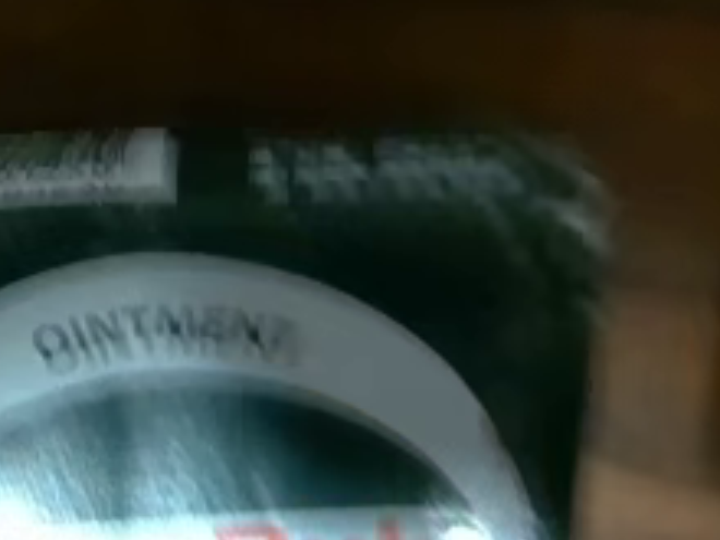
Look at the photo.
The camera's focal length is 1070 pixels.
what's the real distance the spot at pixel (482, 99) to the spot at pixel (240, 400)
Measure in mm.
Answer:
38 mm.
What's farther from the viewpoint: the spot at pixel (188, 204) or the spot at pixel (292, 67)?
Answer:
The spot at pixel (292, 67).
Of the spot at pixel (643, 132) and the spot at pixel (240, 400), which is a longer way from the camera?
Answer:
The spot at pixel (643, 132).
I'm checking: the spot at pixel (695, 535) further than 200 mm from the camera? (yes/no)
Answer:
No.
